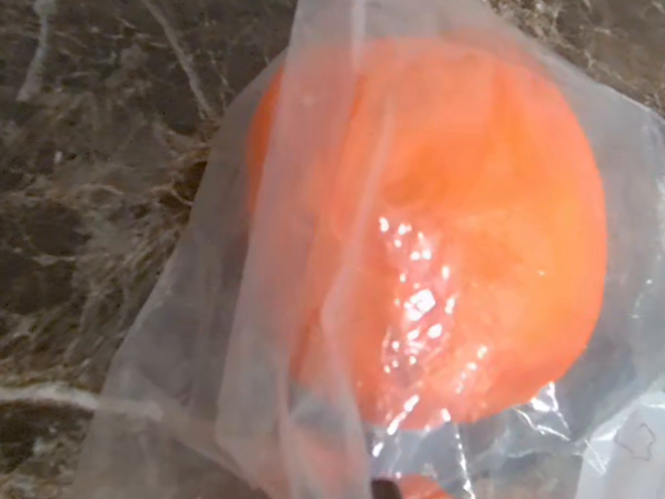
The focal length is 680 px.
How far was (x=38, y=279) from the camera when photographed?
0.147 m

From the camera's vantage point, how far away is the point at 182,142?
0.160 meters

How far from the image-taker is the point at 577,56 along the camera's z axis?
21.4 centimetres

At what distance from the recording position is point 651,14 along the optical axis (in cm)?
22.9

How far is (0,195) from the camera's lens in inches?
5.65

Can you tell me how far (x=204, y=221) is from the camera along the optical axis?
162 mm

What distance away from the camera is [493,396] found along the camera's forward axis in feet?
0.429
